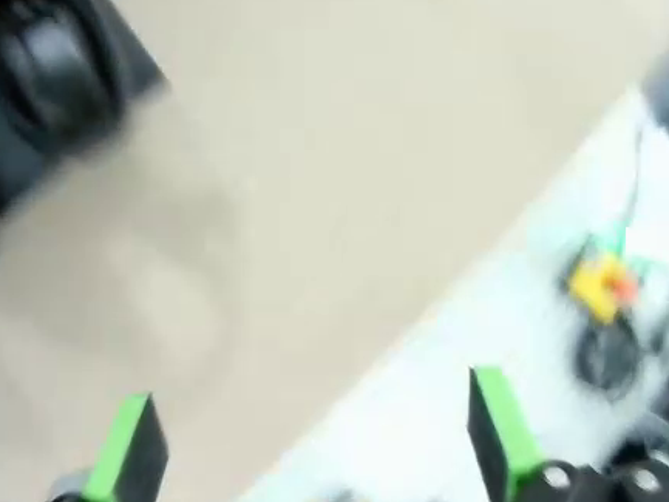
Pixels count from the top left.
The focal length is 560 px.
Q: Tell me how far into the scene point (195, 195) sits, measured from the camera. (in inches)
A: 17.0in
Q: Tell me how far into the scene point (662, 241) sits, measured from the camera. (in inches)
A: 29.0in
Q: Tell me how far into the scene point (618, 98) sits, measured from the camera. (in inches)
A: 23.6in
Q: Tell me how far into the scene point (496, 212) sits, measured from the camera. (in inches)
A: 21.6in
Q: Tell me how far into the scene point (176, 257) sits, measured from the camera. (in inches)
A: 17.1in
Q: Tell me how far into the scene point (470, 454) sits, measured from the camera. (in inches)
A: 30.5in
